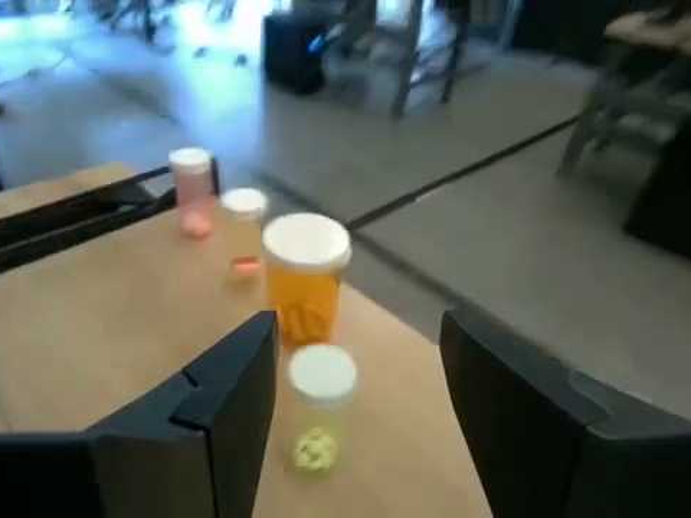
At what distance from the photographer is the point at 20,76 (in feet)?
9.903

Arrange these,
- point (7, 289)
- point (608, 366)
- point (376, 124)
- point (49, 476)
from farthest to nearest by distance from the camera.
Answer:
point (376, 124)
point (608, 366)
point (7, 289)
point (49, 476)

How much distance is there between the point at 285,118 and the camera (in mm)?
2918

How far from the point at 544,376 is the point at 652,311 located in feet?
7.019

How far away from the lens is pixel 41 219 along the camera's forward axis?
52.1 centimetres

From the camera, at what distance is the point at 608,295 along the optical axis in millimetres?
1906

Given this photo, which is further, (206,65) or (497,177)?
(206,65)

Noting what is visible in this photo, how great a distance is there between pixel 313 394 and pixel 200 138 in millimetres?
2615

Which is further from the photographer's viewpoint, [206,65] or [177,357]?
[206,65]

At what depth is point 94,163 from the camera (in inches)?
88.41

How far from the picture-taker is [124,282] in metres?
0.279

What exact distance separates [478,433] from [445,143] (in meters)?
2.912

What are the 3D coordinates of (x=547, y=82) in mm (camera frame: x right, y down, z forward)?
(1746, -1527, 4054)

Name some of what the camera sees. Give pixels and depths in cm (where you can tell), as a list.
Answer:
- pink bottle [192, 190]: 31.0 cm
- small bottle [242, 223]: 26.6 cm
- orange bottle [303, 288]: 23.2 cm
- yellow bottle [321, 410]

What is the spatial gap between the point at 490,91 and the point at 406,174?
1.717 meters

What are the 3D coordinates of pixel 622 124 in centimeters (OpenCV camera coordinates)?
(156.3, -76.1, 266.1)

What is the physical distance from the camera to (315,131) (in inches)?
110.51

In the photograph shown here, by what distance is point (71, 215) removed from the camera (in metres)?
0.537
